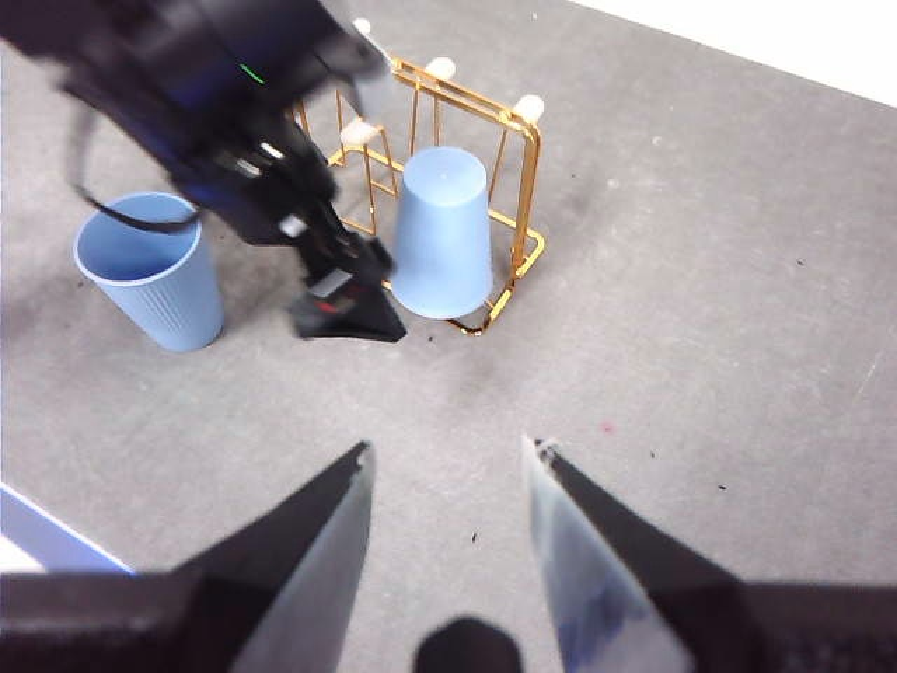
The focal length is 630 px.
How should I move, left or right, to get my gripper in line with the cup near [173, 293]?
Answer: left
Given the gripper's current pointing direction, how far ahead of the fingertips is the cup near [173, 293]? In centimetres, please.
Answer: 31.2
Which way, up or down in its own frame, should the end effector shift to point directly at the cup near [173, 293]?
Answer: down
